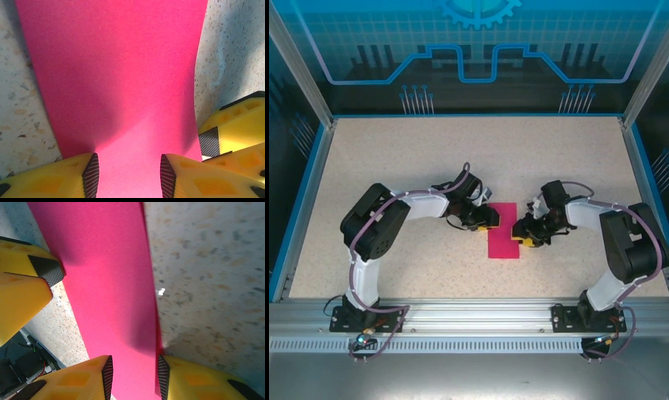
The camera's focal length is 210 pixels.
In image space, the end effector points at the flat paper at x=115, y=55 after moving up.
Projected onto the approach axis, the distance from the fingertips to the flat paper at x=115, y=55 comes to 1.4cm.
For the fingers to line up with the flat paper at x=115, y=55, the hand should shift 0.6cm to the left.
